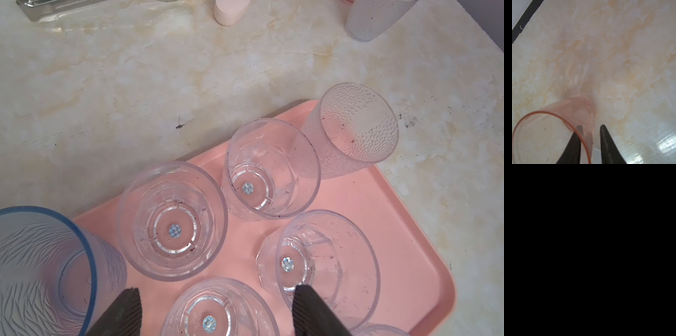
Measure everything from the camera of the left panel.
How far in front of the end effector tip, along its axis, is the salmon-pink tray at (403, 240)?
6.7in along the approach axis.
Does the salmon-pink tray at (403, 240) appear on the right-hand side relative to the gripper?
Yep
